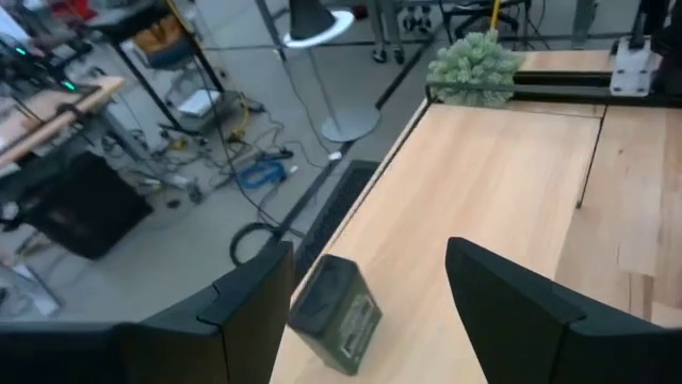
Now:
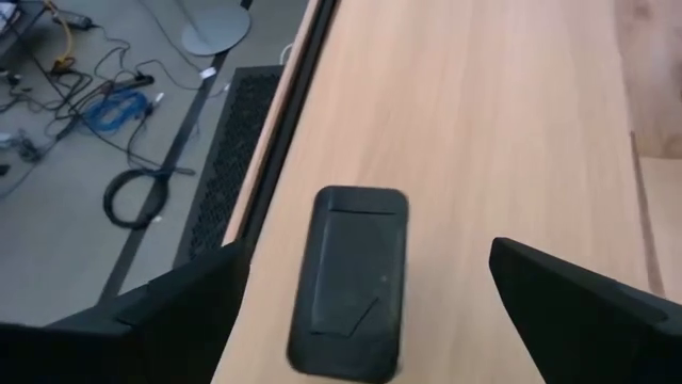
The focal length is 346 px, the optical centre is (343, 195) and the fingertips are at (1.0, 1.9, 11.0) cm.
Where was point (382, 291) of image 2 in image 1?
[329, 301]
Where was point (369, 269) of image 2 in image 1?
[328, 292]
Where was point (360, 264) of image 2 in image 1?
[325, 289]
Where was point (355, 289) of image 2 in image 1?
[319, 298]
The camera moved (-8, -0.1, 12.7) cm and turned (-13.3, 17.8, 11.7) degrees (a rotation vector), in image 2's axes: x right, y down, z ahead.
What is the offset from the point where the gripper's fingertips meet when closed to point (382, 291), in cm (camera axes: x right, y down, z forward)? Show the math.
Same point in image 1: (329, 301)
Lens distortion: small
Without the rotation = (329, 301) rotated by (13.3, -17.8, -11.7) degrees = (234, 233)
Parallax in x = 234 - 382 = -148 px
Pixels from centre = 234 - 343 = -109 px
Depth = (focal length * move right - pixels from centre * move ahead) / parallax = (346 * (-8) - (-109) * 12.7) / (-148) = (-2768 - (-1384.3)) / (-148) = -1383.7 / (-148) = 9.3 cm
Right of the camera = (x - centre x) * depth / focal length = (382 - 343) * 9.3 / 346 = 1.0 cm
Down from the camera = (y - centre y) * depth / focal length = (291 - 195) * 9.3 / 346 = 2.6 cm
From the fingertips = (right, down, depth) - fingertips = (1.0, 2.6, 9.3) - (1.0, 1.9, 11.0) = (0.0, 0.7, -1.7) cm
Would closing now pinch that exact spot? yes
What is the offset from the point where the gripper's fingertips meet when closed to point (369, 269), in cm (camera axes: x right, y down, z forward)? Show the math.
Same point in image 1: (328, 292)
Lens distortion: small
Without the rotation = (328, 292) rotated by (13.3, -17.8, -11.7) degrees = (231, 224)
Parallax in x = 231 - 369 = -138 px
Pixels from centre = 231 - 343 = -112 px
Depth = (focal length * move right - pixels from centre * move ahead) / parallax = (346 * (-8) - (-112) * 12.7) / (-138) = (-2768 - (-1422.4)) / (-138) = -1345.6 / (-138) = 9.8 cm
Right of the camera = (x - centre x) * depth / focal length = (369 - 343) * 9.8 / 346 = 0.7 cm
Down from the camera = (y - centre y) * depth / focal length = (269 - 195) * 9.8 / 346 = 2.1 cm
From the fingertips = (right, down, depth) - fingertips = (0.7, 2.1, 9.8) - (1.0, 1.9, 11.0) = (-0.3, 0.2, -1.2) cm
Would closing now pinch that exact spot? yes
